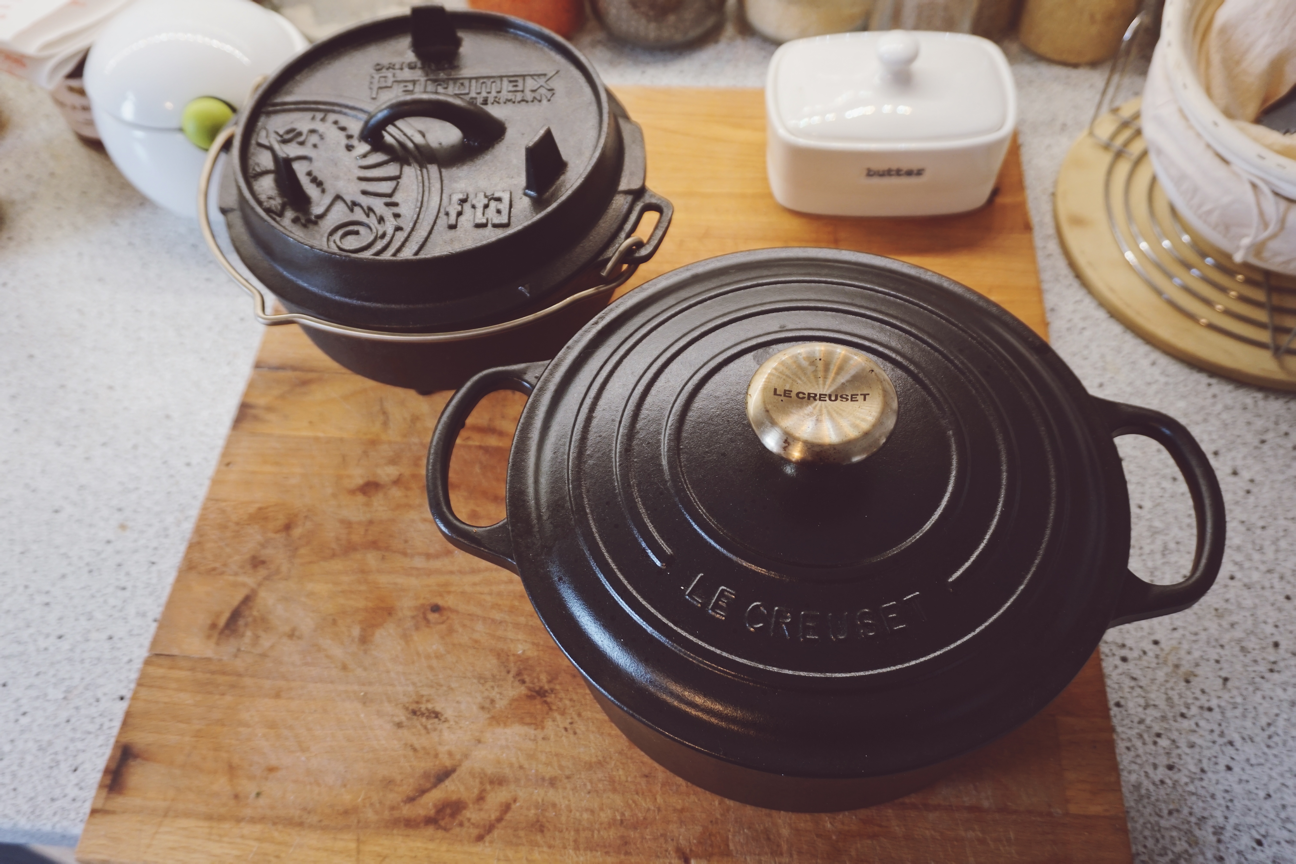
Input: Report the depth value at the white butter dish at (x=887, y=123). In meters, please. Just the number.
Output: 0.537
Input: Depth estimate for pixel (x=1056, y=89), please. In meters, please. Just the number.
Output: 0.725
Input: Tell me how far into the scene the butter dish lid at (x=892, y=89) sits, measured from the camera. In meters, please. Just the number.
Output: 0.544
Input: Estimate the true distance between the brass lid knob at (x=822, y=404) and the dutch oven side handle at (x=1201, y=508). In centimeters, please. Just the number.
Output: 16.5
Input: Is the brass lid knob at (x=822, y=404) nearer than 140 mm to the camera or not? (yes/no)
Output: No
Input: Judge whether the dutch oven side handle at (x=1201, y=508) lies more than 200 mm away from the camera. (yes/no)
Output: Yes
